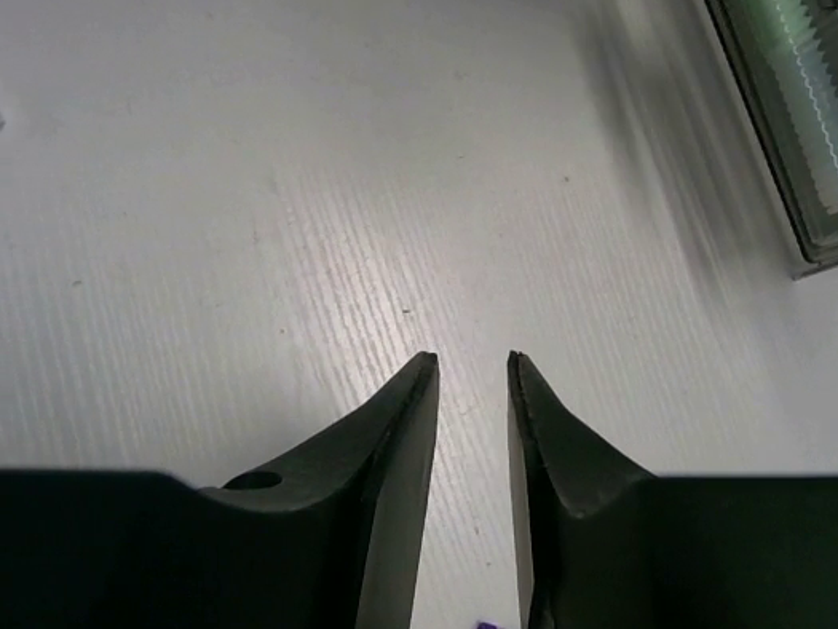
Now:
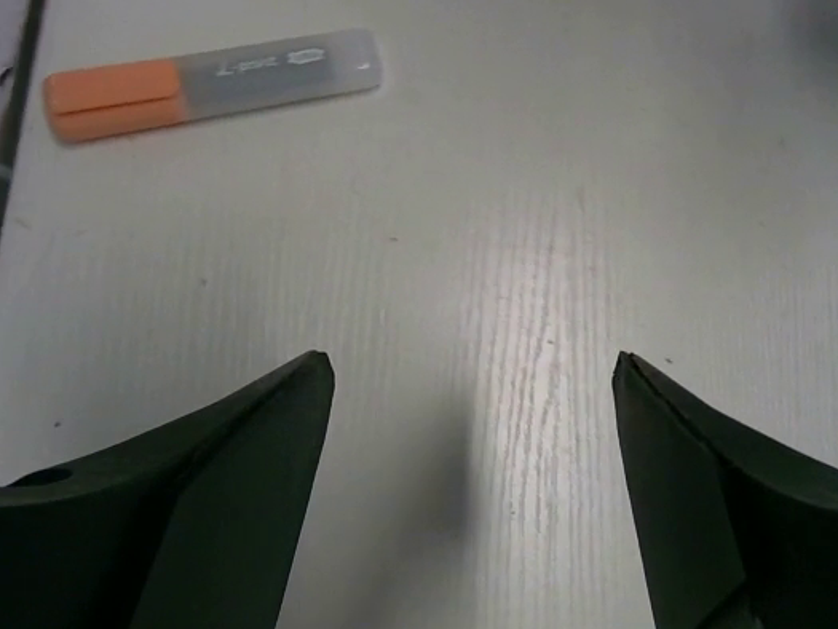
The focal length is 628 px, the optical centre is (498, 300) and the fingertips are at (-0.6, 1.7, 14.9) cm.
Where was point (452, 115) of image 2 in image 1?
[104, 135]
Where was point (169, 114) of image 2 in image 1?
out of view
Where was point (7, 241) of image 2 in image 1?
out of view
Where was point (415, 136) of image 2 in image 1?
[67, 168]
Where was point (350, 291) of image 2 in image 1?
[42, 349]
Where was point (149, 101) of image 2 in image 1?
out of view
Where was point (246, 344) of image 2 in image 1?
out of view
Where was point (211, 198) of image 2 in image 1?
out of view
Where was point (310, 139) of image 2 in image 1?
out of view
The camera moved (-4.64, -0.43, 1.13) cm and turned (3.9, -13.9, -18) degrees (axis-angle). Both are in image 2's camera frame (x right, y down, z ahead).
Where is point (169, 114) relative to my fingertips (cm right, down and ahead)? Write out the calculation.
Same point in image 1: out of view, so can't triangulate
Estimated depth: about 22.5 cm
Right of the camera: about -11.9 cm
Down from the camera: about -6.8 cm
From the fingertips = (right, down, depth) - fingertips = (-11.9, -6.8, 22.5) - (-0.6, 1.7, 14.9) = (-11.3, -8.5, 7.6) cm
Between the fingers? no
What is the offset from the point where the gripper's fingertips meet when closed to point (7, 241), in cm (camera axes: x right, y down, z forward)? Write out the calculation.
Same point in image 1: out of view, so can't triangulate
Estimated depth: about 21.3 cm
Right of the camera: about -16.9 cm
Down from the camera: about -2.0 cm
From the fingertips = (right, down, depth) - fingertips = (-16.9, -2.0, 21.3) - (-0.6, 1.7, 14.9) = (-16.3, -3.7, 6.4) cm
Between the fingers? no
